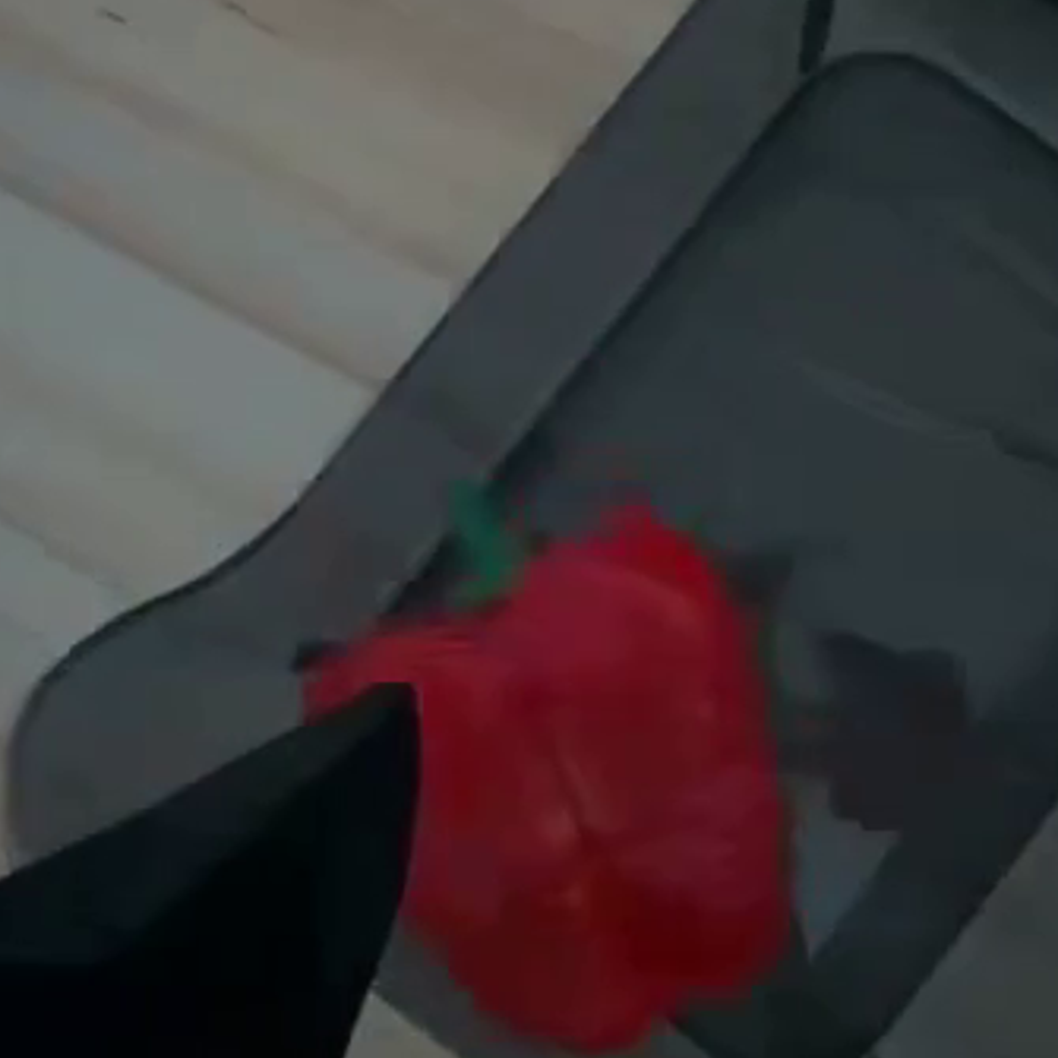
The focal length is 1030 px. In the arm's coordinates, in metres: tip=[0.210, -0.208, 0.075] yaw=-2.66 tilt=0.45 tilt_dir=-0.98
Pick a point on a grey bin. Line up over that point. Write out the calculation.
Grey bin: pixel (1027, 386)
Where the gripper would land: (750, 713)
Gap right in the picture ≈ 0.055 m
Gap up in the picture ≈ 0.058 m
Picture right, in the arm's axes = (cos(yaw), sin(yaw)) = (cos(-2.66), sin(-2.66)) = (-0.886, -0.463)
Picture up, in the arm's axes = (-sin(yaw), cos(yaw)) = (0.463, -0.886)
Move = gap right * picture right + gap up * picture up = 0.055 * (-0.886, -0.463) + 0.058 * (0.463, -0.886) = (-0.022, -0.077) m
Target = tip + move = (0.210, -0.208) + (-0.022, -0.077) = (0.188, -0.285) m
Distance to move = sqrt((-0.022)^2 + (-0.077)^2) = 0.080 m
Already lined up (within 0.02 m)? 0.080 >= 0.02, so no
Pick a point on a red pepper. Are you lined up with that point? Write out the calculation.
Red pepper: pixel (573, 778)
Where the gripper would land: (750, 713)
Gap right in the picture ≈ -0.021 m
Gap up in the picture ≈ -0.008 m
Picture right, in the arm's axes = (cos(yaw), sin(yaw)) = (cos(-2.66), sin(-2.66)) = (-0.886, -0.463)
Picture up, in the arm's axes = (-sin(yaw), cos(yaw)) = (0.463, -0.886)
Move = gap right * picture right + gap up * picture up = -0.021 * (-0.886, -0.463) + (-0.008) * (0.463, -0.886) = (0.015, 0.017) m
Target = tip + move = (0.210, -0.208) + (0.015, 0.017) = (0.225, -0.191) m
Distance to move = sqrt(0.015^2 + 0.017^2) = 0.023 m
Lined up (within 0.02 m)? 0.023 >= 0.02, so no
